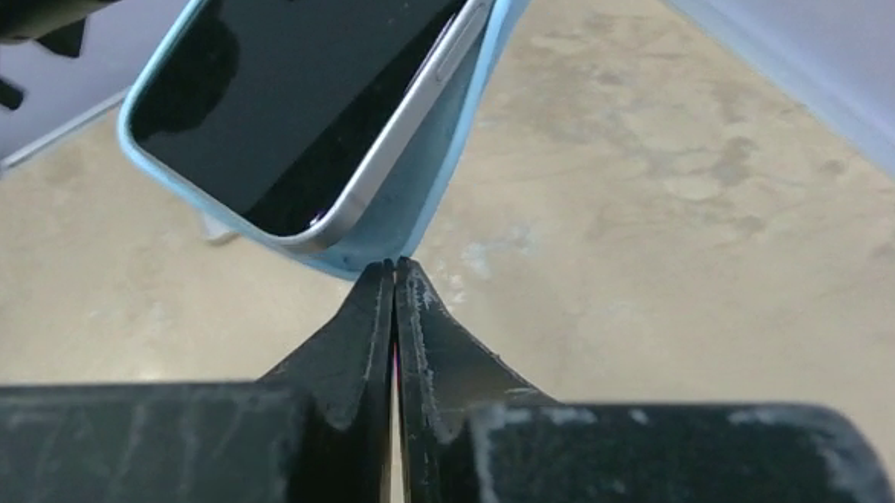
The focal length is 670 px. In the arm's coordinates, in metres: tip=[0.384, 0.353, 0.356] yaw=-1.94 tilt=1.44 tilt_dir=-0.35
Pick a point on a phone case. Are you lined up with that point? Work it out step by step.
Phone case: pixel (385, 236)
Spot straight below the gripper: (391, 310)
Error right in the picture ~ 0.004 m
Error up in the picture ~ 0.004 m
Picture right, in the arm's axes = (cos(yaw), sin(yaw)) = (cos(-1.94), sin(-1.94)) = (-0.361, -0.933)
Picture up, in the arm's axes = (-sin(yaw), cos(yaw)) = (0.933, -0.361)
Move = error right * picture right + error up * picture up = 0.004 * (-0.361, -0.933) + 0.004 * (0.933, -0.361) = (0.002, -0.005) m
Goal = tip + move = (0.384, 0.353) + (0.002, -0.005) = (0.386, 0.348) m
Length of the move = sqrt(0.002**2 + (-0.005)**2) = 0.005 m
Lined up (within 0.02 m)? 0.005 < 0.02, so yes
